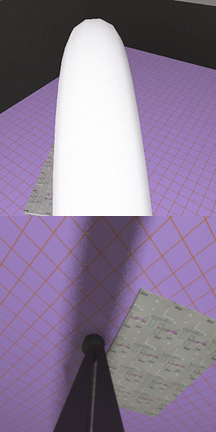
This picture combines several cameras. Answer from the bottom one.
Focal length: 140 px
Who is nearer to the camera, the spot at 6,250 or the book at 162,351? the spot at 6,250
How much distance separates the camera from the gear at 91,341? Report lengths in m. 0.206 m
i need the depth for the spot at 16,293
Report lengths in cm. 19.5 cm
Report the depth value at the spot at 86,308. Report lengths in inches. 7.9 in
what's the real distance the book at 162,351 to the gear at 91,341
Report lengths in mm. 116 mm
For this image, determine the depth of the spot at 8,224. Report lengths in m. 0.156 m
